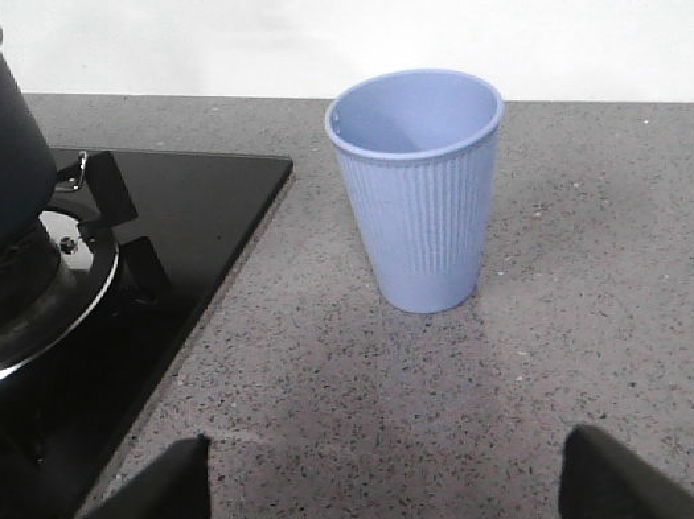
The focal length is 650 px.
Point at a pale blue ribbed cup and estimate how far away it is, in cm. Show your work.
Position in the image: (414, 132)
Edges: (400, 72), (472, 291)
Size in the image = √((472 - 400)² + (291 - 72)²) = 231 px
Real size ≈ 12.1 cm
Distance = focal length × real size / size in the image = 650 × 12.1 / 231 = 34.0 cm
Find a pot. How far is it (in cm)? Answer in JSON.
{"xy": [8, 172], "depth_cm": 32.2}
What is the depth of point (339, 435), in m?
0.304
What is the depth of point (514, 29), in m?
0.481
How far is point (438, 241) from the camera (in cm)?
31.0
